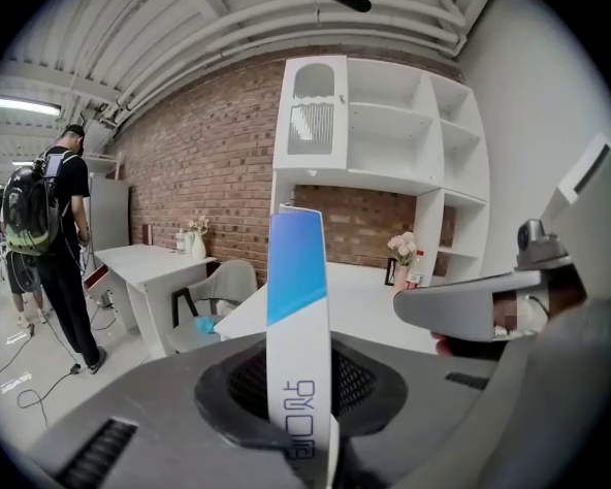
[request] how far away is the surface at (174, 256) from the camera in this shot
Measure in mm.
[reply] 1015 millimetres.
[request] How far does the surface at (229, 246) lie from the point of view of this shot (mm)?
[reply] 1092 millimetres.
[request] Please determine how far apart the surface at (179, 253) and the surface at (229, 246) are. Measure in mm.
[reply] 490 millimetres.
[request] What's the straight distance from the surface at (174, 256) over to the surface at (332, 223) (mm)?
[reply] 1231 millimetres.
